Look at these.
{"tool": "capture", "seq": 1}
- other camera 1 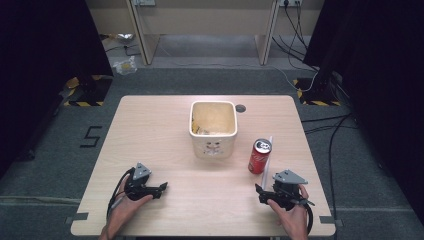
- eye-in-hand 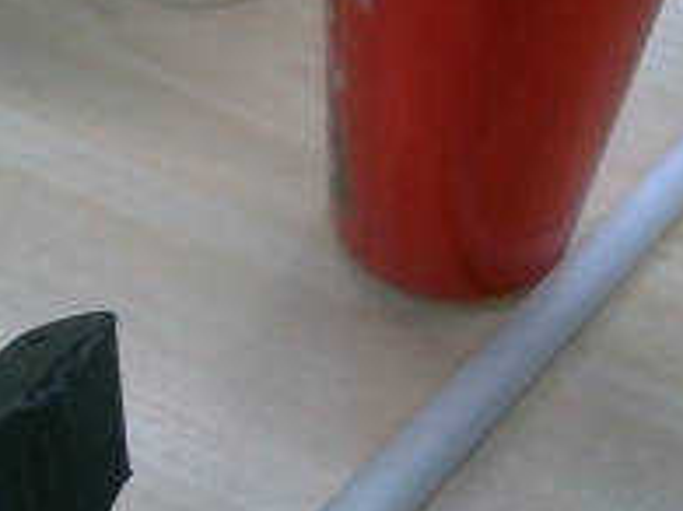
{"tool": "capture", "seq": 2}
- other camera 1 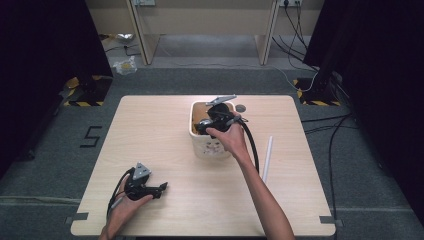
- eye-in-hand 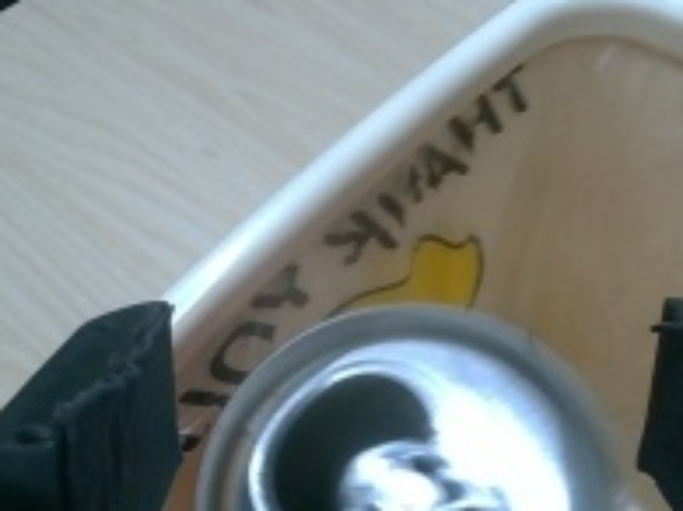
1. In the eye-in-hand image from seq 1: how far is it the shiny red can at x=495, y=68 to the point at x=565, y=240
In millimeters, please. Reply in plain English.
A string stretched from the shiny red can at x=495, y=68 to the point at x=565, y=240 would measure 55 millimeters.
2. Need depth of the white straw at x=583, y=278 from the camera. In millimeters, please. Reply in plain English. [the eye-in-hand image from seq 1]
The camera sees the white straw at x=583, y=278 at a depth of 167 millimeters.
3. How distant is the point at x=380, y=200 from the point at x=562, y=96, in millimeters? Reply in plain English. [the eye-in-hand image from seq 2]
The distance of the point at x=562, y=96 from the point at x=380, y=200 is about 57 millimeters.
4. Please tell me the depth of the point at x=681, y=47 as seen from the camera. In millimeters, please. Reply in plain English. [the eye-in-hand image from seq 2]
The point at x=681, y=47 sits 159 millimeters from the camera.
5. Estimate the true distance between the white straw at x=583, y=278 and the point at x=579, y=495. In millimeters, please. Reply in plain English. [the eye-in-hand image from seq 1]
The straight-line distance between the white straw at x=583, y=278 and the point at x=579, y=495 is 48 millimeters.
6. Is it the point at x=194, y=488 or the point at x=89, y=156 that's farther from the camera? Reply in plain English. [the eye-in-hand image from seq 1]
Of the point at x=194, y=488 and the point at x=89, y=156, the more remote from the camera is the point at x=89, y=156.
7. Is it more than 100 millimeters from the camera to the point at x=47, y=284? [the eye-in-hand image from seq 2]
yes
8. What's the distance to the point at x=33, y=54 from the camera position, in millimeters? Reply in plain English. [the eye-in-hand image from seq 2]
The camera depth at the point at x=33, y=54 is 415 millimeters.
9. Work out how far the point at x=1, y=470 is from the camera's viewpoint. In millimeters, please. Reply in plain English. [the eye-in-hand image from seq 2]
The point at x=1, y=470 has a depth from the camera of 64 millimeters.
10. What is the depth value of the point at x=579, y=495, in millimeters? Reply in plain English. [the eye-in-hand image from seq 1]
By my estimate, the point at x=579, y=495 is 144 millimeters from the camera.
